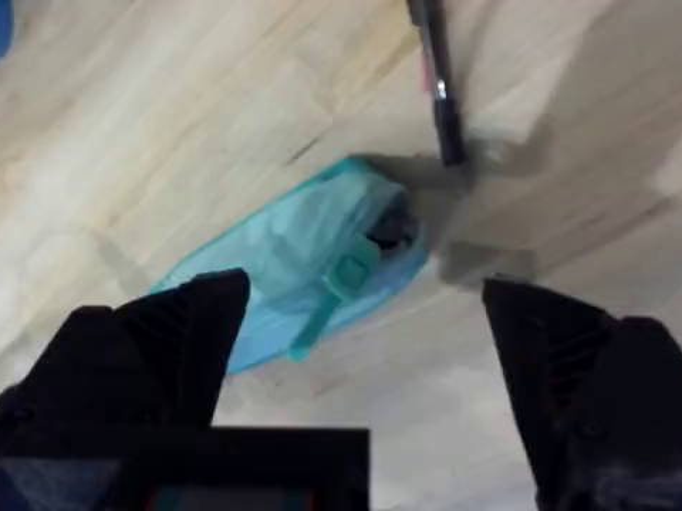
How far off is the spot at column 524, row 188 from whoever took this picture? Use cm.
approximately 26.4 cm
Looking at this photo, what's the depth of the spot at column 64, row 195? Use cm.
approximately 41.3 cm
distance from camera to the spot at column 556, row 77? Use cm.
approximately 24.2 cm
